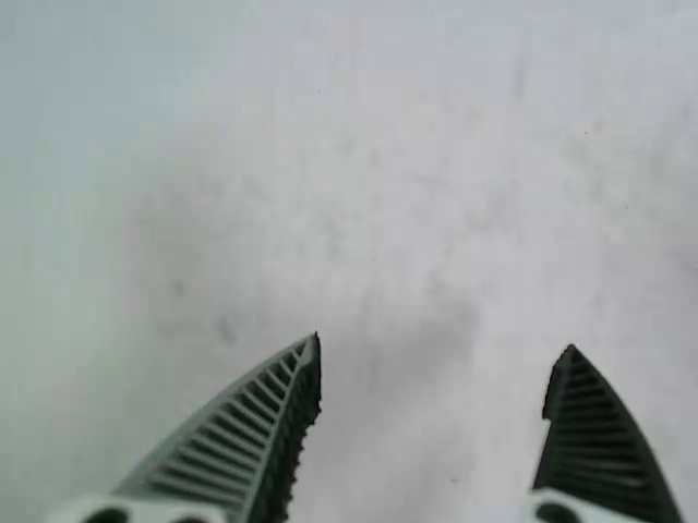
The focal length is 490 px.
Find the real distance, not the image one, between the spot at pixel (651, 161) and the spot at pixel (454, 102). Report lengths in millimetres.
70 mm

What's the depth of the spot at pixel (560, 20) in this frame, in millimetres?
186 mm

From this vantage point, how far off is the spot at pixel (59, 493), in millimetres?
180 mm

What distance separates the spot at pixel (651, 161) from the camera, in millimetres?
163 mm

